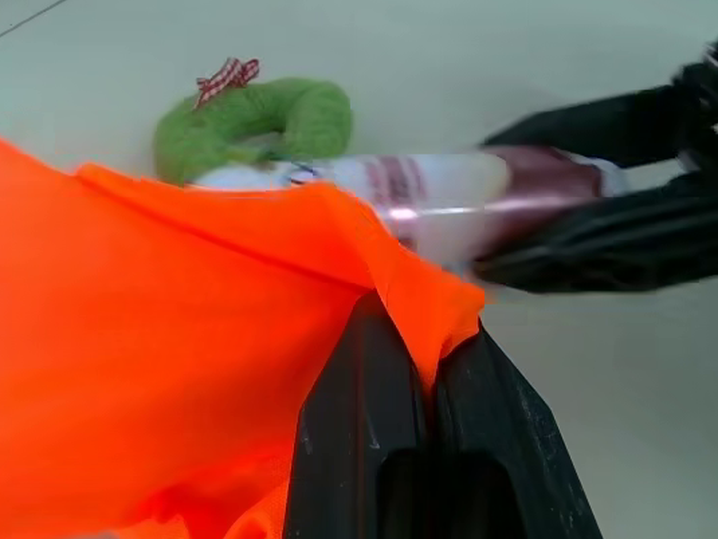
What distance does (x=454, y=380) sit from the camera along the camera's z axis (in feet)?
0.22

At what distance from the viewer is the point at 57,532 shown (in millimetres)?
112

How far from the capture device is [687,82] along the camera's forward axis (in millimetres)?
146

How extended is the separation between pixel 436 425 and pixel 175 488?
0.07 m

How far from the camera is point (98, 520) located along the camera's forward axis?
111 mm

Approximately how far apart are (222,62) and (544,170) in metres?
0.18

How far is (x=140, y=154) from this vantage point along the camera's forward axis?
216mm

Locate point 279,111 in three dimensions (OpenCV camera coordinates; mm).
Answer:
(-33, -65, 218)

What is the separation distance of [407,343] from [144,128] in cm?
19.5

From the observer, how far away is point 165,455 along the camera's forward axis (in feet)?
0.35

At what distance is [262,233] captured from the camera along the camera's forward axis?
0.10 m

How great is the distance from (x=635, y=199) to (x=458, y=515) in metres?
0.09

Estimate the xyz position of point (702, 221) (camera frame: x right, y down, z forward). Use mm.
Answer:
(77, -11, 118)

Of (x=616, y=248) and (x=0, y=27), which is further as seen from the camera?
(x=0, y=27)

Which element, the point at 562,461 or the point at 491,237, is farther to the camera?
the point at 491,237

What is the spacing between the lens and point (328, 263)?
10.3 centimetres

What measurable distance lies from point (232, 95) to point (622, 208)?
0.525 feet

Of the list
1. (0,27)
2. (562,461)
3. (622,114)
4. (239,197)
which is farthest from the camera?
(0,27)

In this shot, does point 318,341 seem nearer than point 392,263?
No

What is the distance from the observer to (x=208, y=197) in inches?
4.14

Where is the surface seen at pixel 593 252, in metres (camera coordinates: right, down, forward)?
(0.054, -0.004, 0.121)

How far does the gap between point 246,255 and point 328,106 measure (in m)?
0.12

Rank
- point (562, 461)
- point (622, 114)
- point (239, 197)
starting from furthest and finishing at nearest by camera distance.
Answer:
point (622, 114)
point (239, 197)
point (562, 461)
